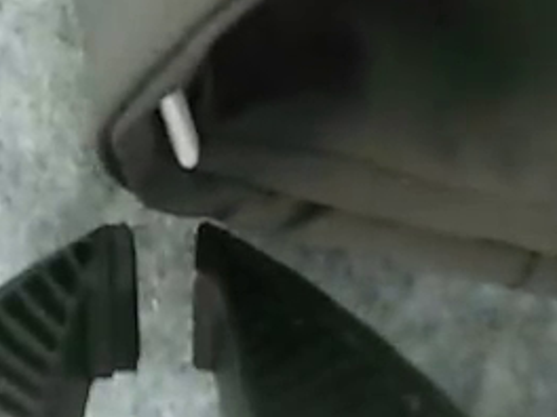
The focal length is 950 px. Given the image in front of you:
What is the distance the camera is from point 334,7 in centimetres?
11.5

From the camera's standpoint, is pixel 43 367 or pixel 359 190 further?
pixel 359 190

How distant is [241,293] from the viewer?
11.3cm

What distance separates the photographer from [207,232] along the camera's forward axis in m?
0.124

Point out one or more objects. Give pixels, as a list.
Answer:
- small white tag [178,125]

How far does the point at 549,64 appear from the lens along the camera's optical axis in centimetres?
11.7

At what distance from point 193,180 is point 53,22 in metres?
0.030

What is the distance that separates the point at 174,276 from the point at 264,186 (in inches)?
0.81

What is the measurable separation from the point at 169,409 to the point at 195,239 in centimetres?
2.5

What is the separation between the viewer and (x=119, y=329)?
115 mm

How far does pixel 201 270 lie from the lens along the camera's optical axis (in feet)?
0.385

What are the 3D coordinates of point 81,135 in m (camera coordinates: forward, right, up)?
(0.127, -0.027, 0.010)

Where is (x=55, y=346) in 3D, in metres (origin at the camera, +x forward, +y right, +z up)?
(0.103, -0.024, -0.015)

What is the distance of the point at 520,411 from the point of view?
13.5cm

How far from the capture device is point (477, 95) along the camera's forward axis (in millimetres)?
118

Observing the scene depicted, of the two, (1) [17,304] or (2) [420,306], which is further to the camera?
(2) [420,306]

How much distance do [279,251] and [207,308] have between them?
0.61 inches
